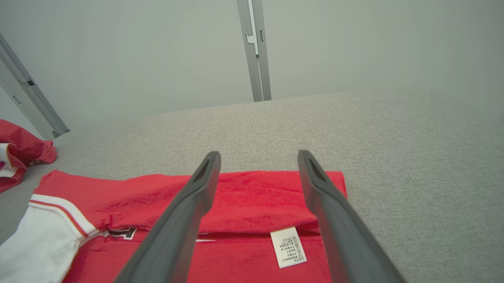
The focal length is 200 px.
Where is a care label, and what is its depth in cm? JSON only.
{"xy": [289, 250], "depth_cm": 17.8}
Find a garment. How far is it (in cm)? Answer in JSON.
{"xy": [107, 210], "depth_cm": 22.5}
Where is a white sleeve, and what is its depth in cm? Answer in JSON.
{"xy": [39, 250], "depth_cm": 20.6}
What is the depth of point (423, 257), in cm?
16.7
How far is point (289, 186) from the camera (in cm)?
22.7
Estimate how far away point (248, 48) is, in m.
0.703
